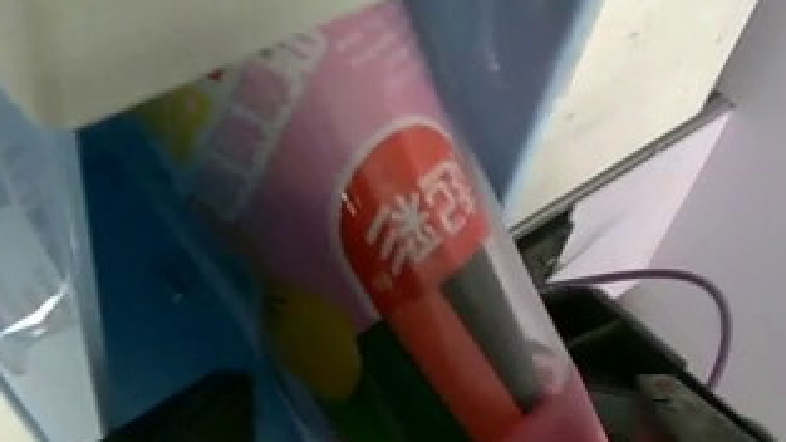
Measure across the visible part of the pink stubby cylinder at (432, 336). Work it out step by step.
Actual size ~ 3.5 cm
Opposite edges: (300, 399), (533, 289)
Size in the image = sqrt((533 - 300)**2 + (399 - 289)**2) = 258 px
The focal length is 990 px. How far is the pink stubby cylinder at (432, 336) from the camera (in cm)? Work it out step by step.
Depth = focal length * actual size / size in the image = 990 * 3.5 / 258 = 13.4 cm
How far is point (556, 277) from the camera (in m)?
0.738
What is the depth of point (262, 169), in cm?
12.2
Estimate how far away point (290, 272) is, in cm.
12.7
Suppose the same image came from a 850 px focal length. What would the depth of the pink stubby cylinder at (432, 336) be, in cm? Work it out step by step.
Depth = focal length * actual size / size in the image = 850 * 3.5 / 258 = 11.5 cm
